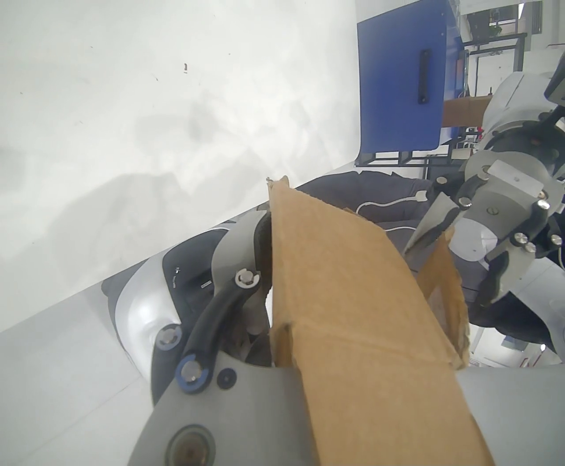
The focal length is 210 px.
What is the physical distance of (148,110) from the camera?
9.36 inches

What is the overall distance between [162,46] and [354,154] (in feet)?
1.754

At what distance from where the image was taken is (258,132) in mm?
357

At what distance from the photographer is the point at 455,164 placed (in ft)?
5.020

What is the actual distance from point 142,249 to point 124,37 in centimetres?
23.7

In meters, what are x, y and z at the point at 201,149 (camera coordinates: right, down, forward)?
(-0.101, -0.117, 0.293)

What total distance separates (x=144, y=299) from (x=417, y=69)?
99.5cm

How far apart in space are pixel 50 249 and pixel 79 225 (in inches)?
1.38

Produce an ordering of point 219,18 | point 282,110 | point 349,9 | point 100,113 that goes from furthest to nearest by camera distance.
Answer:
1. point 349,9
2. point 282,110
3. point 219,18
4. point 100,113

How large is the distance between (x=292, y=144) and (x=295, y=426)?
436 mm

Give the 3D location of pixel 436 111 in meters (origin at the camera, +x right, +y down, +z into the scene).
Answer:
(0.464, -0.347, 0.575)

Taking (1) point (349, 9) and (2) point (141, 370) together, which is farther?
(2) point (141, 370)

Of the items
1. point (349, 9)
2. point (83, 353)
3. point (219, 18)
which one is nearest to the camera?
point (219, 18)

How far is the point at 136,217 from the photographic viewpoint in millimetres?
252

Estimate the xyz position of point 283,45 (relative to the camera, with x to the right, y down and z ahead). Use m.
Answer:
(0.016, -0.333, 0.360)

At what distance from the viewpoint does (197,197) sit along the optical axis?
0.992ft

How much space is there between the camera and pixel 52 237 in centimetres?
19.9

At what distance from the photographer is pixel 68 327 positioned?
787 mm

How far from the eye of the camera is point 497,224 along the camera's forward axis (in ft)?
0.545

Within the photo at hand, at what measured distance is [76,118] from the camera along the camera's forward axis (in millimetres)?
194

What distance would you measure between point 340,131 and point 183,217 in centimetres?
45.2

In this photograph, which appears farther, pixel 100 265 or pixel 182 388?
pixel 100 265

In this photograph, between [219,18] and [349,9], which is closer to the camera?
[219,18]
